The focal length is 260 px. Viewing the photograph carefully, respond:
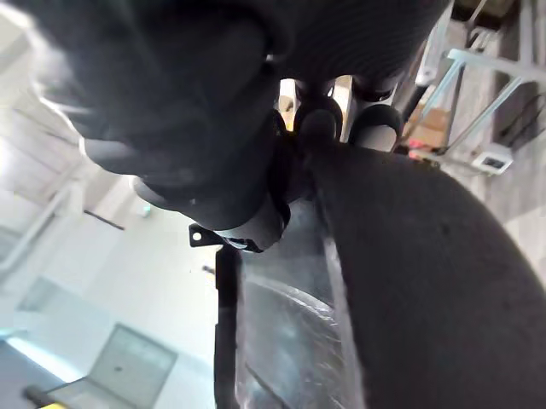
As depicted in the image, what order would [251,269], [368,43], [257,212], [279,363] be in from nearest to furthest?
[368,43] → [257,212] → [279,363] → [251,269]

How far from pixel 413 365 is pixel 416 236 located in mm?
32

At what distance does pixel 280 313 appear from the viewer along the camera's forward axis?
123mm

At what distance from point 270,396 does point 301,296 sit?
0.083 m

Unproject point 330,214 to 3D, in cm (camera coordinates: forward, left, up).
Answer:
(7.0, -1.7, 0.0)

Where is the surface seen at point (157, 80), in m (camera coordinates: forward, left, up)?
(0.040, 0.017, 0.021)

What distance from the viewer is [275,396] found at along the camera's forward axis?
0.458 feet

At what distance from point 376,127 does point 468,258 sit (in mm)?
66

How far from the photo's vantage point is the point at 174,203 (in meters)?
0.066

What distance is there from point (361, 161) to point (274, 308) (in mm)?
84

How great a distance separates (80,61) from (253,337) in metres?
0.161

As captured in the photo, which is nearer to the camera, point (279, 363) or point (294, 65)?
point (294, 65)

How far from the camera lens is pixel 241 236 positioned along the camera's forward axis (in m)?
0.095

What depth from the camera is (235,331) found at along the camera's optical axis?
19.6 cm

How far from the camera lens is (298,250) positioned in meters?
0.103

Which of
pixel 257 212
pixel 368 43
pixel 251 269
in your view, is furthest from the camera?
pixel 251 269

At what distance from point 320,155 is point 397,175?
0.96 inches

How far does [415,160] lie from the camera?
86 millimetres

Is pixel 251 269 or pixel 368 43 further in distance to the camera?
pixel 251 269

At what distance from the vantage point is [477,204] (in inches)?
3.01

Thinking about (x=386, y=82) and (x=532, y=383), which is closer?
(x=532, y=383)

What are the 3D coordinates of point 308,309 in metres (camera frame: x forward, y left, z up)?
(0.099, -0.016, -0.036)

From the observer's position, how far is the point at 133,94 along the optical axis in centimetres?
4.1
